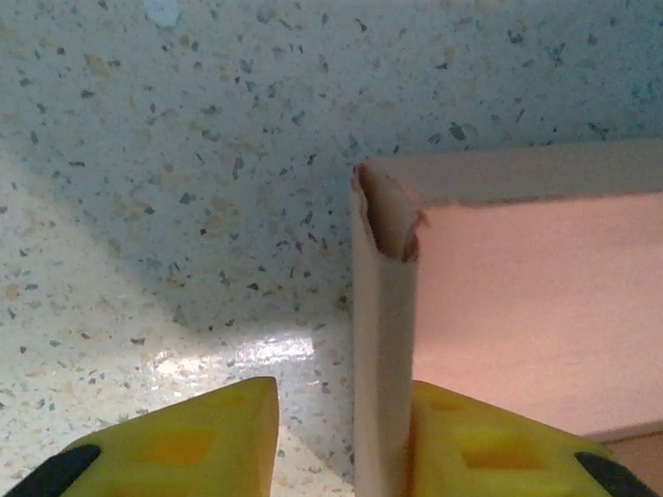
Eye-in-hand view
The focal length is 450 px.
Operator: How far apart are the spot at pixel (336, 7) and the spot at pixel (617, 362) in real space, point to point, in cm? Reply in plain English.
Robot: The 3D distance between the spot at pixel (336, 7) and the spot at pixel (617, 362) comes to 12.9 centimetres.
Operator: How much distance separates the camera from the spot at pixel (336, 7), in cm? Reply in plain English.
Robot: Along the camera's viewing axis, the spot at pixel (336, 7) is 9.9 centimetres out.
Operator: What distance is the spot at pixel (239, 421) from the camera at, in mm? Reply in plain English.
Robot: The depth of the spot at pixel (239, 421) is 72 millimetres.
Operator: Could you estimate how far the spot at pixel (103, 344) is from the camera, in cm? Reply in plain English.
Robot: Along the camera's viewing axis, the spot at pixel (103, 344) is 10.9 centimetres out.
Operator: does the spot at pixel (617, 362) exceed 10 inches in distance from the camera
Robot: no
